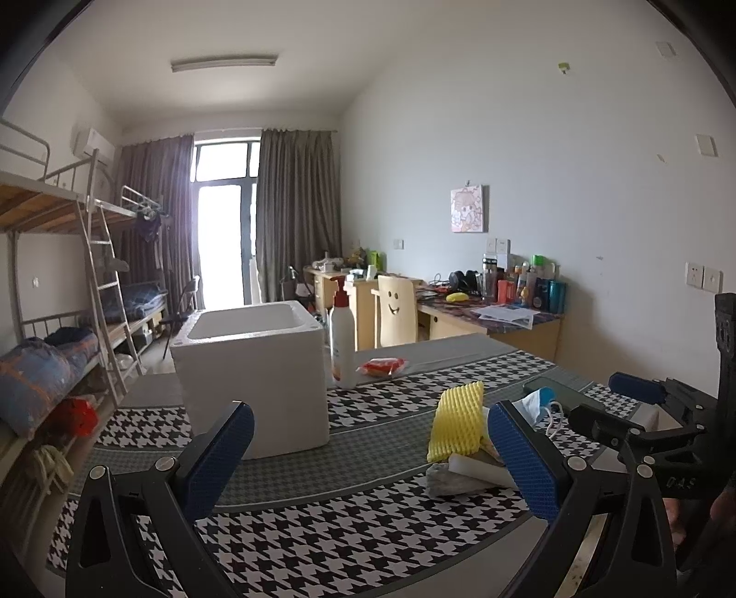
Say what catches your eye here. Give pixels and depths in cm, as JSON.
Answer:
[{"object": "open white foam box", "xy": [253, 368], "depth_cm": 27.7}, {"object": "face mask", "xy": [536, 400], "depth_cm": 31.3}, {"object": "sleeve", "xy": [455, 414], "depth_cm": 32.2}]

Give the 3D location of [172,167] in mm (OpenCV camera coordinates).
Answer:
(-2622, -2031, 2676)

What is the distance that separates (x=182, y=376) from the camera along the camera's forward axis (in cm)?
24.5

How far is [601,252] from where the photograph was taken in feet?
2.913

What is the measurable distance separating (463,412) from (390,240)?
2447mm

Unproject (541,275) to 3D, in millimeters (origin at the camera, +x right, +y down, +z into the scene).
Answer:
(835, -217, 1188)

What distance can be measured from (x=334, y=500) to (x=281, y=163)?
403.6 cm

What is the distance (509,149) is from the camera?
3.987 feet

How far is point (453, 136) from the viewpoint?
1582 millimetres

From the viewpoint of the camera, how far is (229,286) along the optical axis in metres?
3.577

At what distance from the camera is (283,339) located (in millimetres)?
284

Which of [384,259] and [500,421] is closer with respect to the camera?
[500,421]

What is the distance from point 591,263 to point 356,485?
4.171 feet

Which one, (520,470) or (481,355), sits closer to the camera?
(520,470)

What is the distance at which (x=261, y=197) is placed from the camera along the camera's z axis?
131.10 inches

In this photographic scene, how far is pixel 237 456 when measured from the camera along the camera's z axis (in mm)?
86

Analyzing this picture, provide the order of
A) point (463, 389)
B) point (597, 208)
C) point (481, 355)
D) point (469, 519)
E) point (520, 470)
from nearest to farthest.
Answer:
point (520, 470) → point (469, 519) → point (463, 389) → point (481, 355) → point (597, 208)

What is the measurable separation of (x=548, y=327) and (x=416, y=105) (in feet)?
6.747
